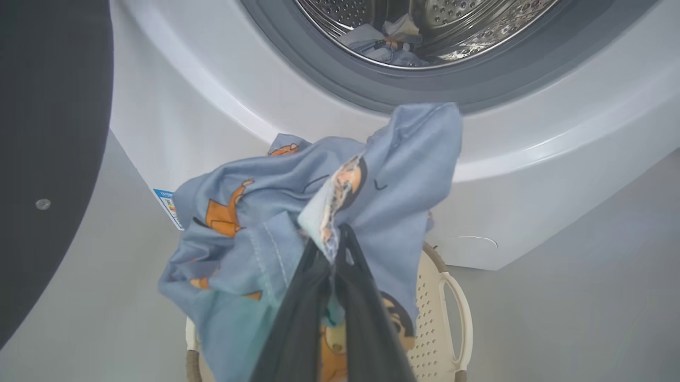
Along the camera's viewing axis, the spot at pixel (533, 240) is 37.7 cm out.
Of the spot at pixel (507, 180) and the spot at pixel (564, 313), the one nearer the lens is the spot at pixel (507, 180).
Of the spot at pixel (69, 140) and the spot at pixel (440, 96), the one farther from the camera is the spot at pixel (440, 96).
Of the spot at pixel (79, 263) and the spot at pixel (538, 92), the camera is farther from the spot at pixel (79, 263).
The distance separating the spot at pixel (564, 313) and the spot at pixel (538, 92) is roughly 41.9 cm.
